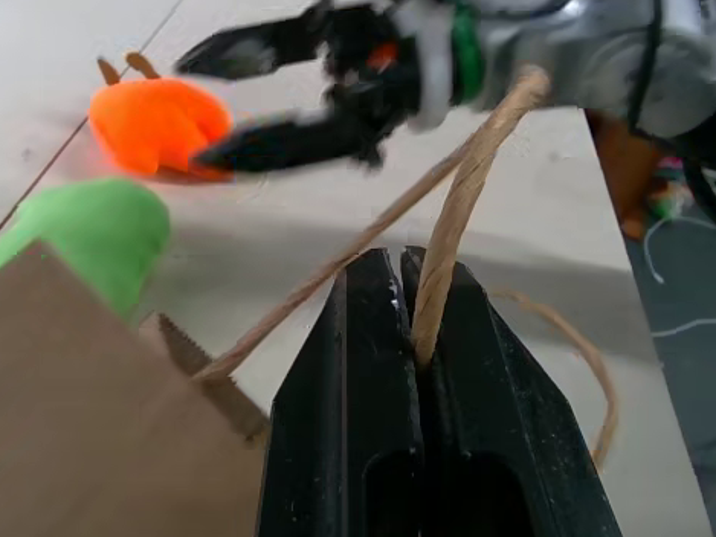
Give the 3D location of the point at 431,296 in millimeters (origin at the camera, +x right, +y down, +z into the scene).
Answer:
(8, 3, 69)

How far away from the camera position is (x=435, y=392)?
64 millimetres

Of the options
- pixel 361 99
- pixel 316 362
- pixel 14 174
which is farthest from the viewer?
pixel 14 174

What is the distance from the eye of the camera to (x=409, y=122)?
28.7cm

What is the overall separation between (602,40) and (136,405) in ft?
0.839

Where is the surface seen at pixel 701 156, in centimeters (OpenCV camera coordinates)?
(18.0, -5.9, 31.9)

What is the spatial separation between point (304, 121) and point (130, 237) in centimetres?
10.3

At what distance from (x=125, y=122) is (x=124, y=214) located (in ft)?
0.276

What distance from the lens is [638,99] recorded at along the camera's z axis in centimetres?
29.0

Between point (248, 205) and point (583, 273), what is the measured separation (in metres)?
0.220

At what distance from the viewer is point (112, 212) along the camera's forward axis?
11.44 inches

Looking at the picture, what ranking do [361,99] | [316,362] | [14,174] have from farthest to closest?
1. [14,174]
2. [361,99]
3. [316,362]

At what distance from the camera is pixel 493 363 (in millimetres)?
66

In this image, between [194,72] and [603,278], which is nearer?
[194,72]

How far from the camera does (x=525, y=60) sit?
0.905 ft

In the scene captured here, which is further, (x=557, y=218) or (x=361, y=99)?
(x=557, y=218)

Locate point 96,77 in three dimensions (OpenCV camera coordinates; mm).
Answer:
(-196, -143, 432)

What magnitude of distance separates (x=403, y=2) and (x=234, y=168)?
0.360 ft

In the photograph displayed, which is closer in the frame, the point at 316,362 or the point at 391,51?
the point at 316,362

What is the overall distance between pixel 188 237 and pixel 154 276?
0.113ft

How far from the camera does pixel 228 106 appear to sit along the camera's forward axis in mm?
435

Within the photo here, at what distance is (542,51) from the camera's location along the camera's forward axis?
0.899ft

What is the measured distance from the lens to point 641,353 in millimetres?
356
